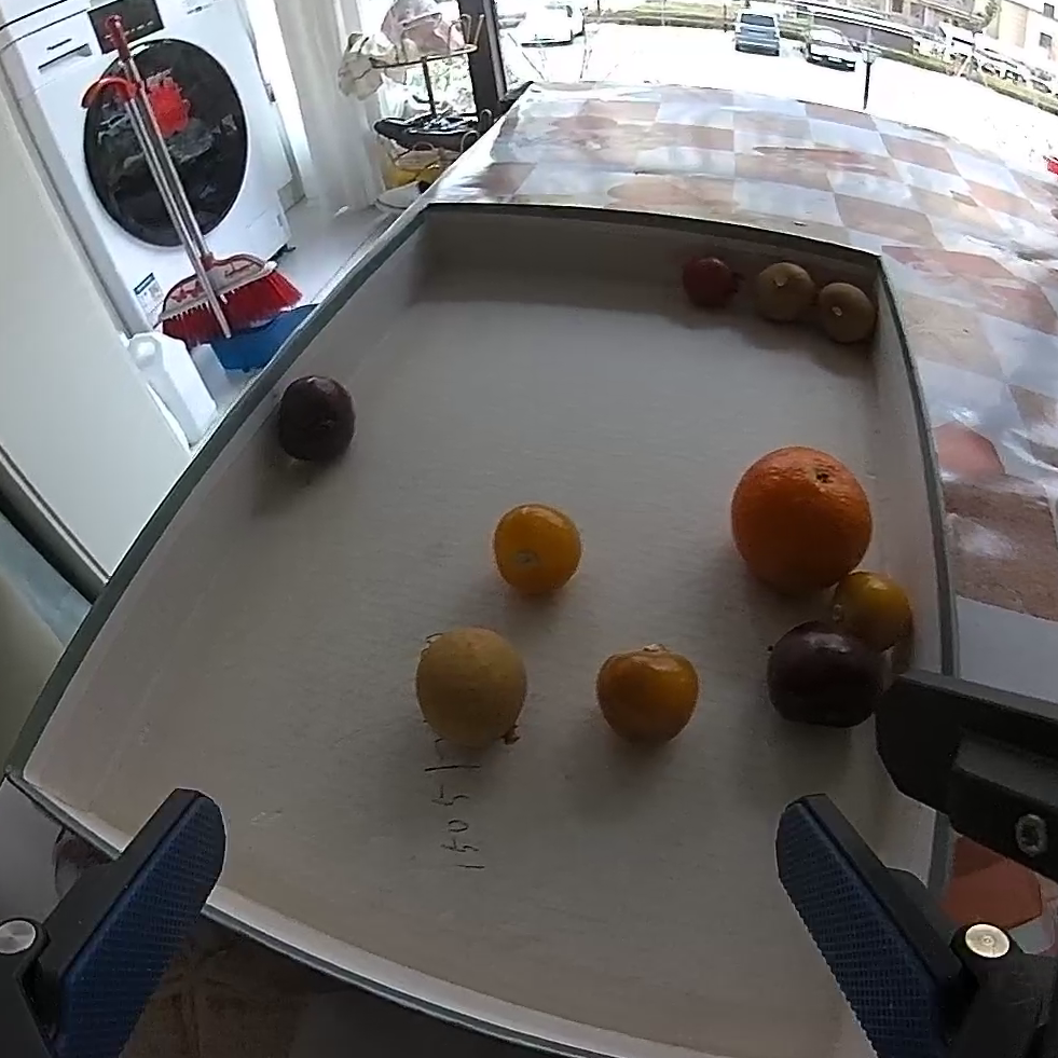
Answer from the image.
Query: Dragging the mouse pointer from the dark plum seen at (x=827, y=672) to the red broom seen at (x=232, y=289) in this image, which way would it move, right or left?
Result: left
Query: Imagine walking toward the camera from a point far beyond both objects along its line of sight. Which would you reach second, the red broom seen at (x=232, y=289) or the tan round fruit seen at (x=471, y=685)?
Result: the tan round fruit
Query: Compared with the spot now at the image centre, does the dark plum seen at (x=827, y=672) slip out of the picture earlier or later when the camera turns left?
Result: earlier
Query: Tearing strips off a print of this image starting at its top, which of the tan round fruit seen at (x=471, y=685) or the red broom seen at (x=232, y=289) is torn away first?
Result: the red broom
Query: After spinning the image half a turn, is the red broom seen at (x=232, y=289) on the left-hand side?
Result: no
